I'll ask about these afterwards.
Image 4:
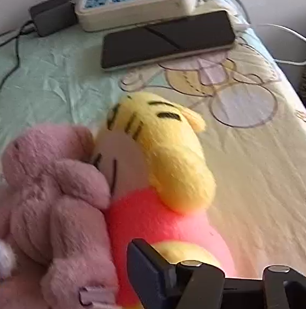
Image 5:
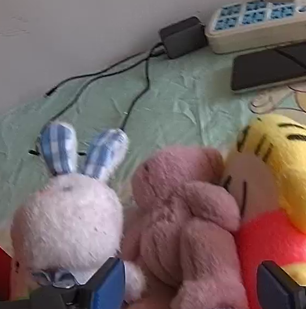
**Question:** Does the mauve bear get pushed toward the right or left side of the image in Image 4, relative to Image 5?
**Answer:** left

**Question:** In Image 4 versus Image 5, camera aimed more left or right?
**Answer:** right

